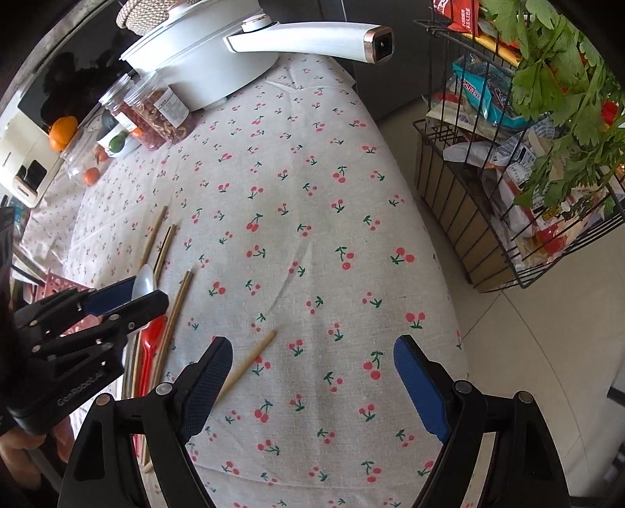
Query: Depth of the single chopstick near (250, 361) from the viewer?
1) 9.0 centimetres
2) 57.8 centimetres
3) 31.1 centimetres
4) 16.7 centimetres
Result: 4)
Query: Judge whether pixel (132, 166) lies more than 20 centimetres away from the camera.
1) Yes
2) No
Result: 1)
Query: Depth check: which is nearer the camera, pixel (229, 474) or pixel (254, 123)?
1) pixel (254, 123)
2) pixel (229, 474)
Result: 2)
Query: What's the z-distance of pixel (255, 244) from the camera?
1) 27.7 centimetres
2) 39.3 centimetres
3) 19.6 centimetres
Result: 3)
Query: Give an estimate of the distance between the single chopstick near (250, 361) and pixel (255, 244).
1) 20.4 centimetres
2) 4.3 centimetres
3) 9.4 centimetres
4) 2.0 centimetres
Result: 3)
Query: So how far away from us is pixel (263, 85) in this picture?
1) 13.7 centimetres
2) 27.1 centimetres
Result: 2)
